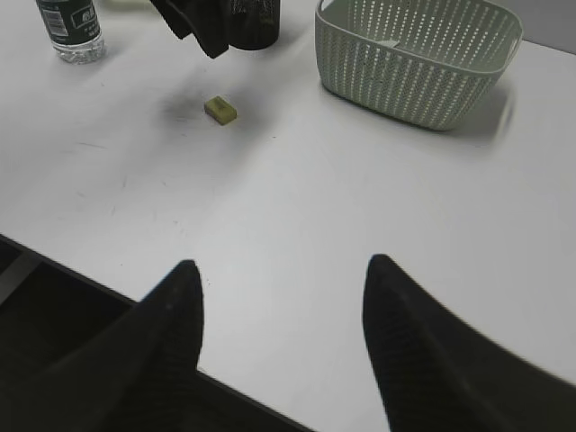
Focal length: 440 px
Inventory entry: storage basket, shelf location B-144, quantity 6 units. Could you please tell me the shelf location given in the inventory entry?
B-144

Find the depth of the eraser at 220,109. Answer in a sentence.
The eraser at 220,109 is at a depth of 19.0 in.

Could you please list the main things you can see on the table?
Grey basket, small yellowish block, cylindrical containers, black object

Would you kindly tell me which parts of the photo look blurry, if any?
The dark fingers at the bottom

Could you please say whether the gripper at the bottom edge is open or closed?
Open

